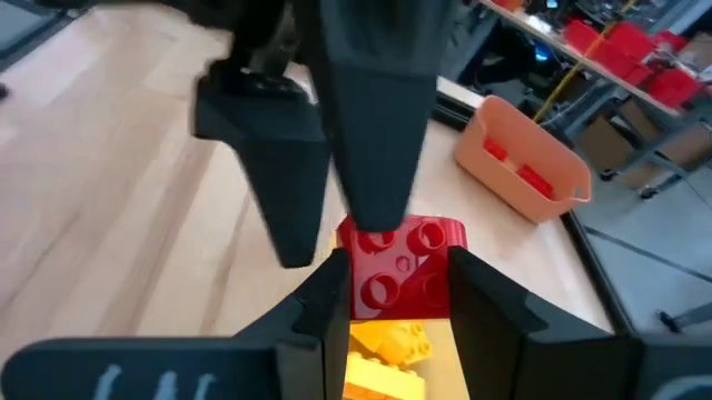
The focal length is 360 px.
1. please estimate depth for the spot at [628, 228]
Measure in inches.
108.0 in
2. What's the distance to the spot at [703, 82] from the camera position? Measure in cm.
242.8 cm
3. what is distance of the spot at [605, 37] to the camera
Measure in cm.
234.1 cm
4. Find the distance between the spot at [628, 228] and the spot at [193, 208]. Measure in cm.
331.3 cm
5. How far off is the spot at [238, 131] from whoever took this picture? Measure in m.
0.124 m
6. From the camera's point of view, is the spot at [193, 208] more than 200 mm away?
yes
